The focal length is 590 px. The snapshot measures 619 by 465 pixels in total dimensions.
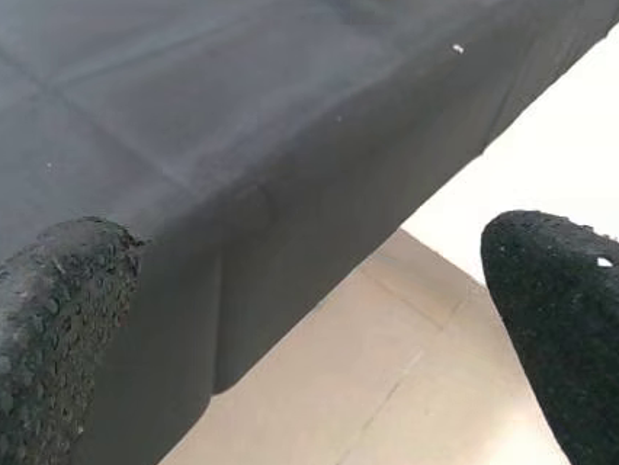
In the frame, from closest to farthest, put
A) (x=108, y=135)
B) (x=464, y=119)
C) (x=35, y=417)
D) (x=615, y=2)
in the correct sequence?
(x=35, y=417) < (x=108, y=135) < (x=464, y=119) < (x=615, y=2)

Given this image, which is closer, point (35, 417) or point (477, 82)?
point (35, 417)

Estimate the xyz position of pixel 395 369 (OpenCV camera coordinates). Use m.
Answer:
(0.132, 0.209, 0.943)

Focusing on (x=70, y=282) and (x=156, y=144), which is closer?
(x=70, y=282)

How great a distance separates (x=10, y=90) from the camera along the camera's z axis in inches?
7.67

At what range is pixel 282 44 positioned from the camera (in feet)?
0.805

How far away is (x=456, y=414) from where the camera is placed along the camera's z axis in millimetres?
920

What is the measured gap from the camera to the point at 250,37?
9.62 inches

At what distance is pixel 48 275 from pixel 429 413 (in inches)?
35.52

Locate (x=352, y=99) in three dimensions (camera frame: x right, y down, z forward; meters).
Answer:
(0.017, -0.053, 0.234)

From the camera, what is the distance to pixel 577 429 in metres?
0.081

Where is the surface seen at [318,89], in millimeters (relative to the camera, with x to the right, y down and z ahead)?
(4, -56, 231)

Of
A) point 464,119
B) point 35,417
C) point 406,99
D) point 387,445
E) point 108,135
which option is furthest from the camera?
point 387,445

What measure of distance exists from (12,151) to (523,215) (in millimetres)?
151

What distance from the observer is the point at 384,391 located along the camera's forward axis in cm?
91.6

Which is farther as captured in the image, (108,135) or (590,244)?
(108,135)

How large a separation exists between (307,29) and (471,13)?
9.2 centimetres

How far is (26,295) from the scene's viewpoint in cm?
6.8

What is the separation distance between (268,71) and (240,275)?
3.21 inches

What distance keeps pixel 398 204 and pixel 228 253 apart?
0.125m

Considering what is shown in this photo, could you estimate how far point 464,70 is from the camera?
28.5cm

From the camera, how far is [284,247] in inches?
8.84
